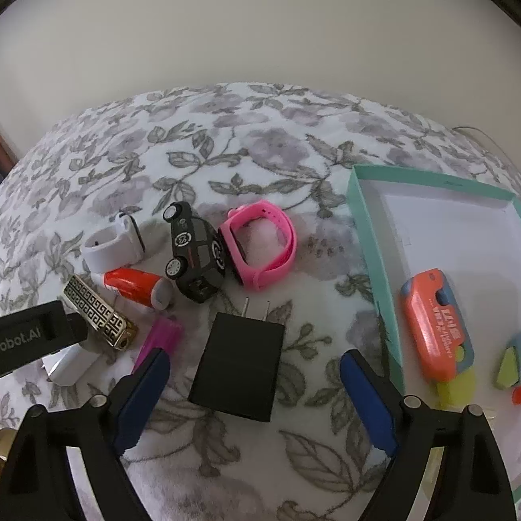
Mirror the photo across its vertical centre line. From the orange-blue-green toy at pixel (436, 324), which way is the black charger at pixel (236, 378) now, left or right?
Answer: right
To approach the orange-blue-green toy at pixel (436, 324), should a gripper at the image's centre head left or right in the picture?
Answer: right
